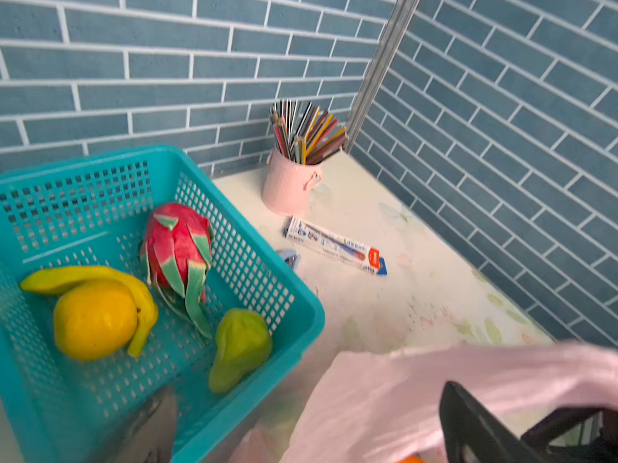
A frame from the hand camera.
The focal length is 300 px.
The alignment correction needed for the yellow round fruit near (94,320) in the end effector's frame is 20.8 centimetres to the left and 13.1 centimetres down.
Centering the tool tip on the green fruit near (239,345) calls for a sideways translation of 7.2 centimetres to the left.
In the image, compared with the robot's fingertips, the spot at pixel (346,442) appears lower.
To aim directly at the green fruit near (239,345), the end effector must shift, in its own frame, down.
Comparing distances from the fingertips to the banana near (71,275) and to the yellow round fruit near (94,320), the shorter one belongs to the yellow round fruit.
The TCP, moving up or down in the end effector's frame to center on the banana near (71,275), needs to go 12.9 centimetres down.
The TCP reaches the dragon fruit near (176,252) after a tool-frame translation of 15.5 centimetres to the left, 11.3 centimetres down and 25.9 centimetres forward.
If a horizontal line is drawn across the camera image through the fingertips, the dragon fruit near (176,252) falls above it.
